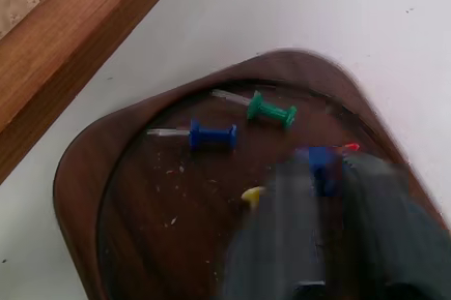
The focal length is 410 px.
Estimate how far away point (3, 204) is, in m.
0.106
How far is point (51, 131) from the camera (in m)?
0.116
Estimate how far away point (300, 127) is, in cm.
12.8
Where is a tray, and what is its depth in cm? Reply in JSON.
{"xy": [163, 230], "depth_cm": 11.0}
